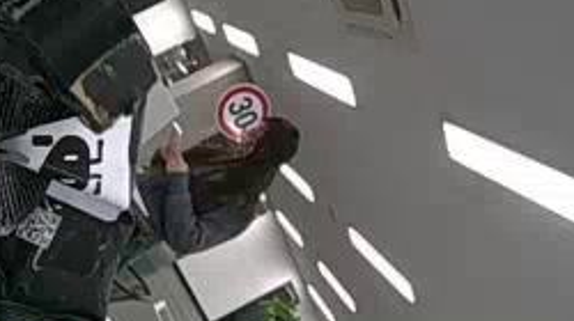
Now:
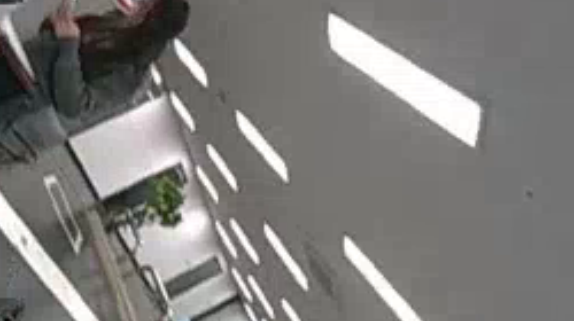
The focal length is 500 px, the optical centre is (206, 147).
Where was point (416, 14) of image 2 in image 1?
[550, 117]
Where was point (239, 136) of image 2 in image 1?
[354, 253]
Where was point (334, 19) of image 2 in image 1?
[450, 128]
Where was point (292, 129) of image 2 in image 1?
[414, 245]
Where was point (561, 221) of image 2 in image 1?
out of view
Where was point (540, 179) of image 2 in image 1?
out of view
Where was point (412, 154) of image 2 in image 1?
[571, 273]
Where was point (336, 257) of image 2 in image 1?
out of view
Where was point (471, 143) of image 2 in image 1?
out of view
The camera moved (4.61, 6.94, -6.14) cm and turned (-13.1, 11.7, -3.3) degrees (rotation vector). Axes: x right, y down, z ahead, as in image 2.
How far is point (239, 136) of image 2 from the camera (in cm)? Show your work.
Match in image 1: (354, 253)
Lens distortion: small
Without the rotation = (354, 253) rotated by (13.1, -11.7, 3.3) degrees = (243, 140)
Disparity in x = 243 - 239 = 4 px, too small to triangulate
Depth: about 663.2 cm
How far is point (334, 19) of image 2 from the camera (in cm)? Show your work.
Match in image 1: (450, 128)
Lens distortion: small
Without the rotation = (450, 128) rotated by (13.1, -11.7, 3.3) degrees = (343, 27)
Disparity in x = 343 - 334 = 9 px, too small to triangulate
Depth: about 325.3 cm
